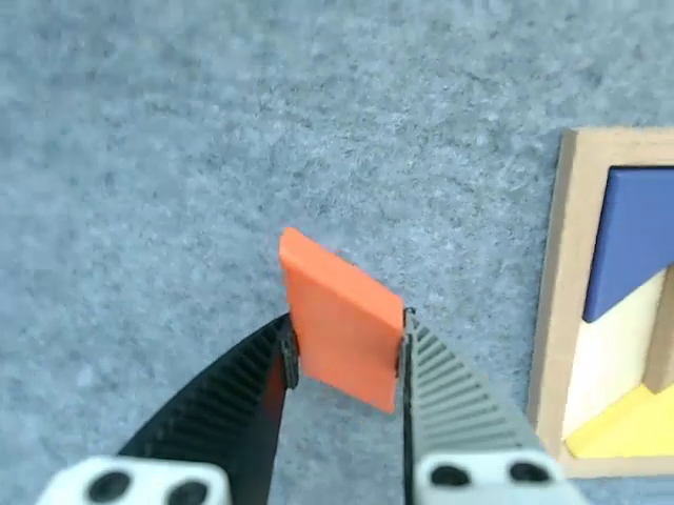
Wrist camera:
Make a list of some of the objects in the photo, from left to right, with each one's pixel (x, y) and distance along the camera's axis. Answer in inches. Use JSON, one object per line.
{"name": "wooden puzzle tray", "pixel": [601, 402], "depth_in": 6.4}
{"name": "blue puzzle piece", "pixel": [635, 240], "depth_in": 5.4}
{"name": "yellow puzzle piece", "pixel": [639, 424], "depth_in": 6.2}

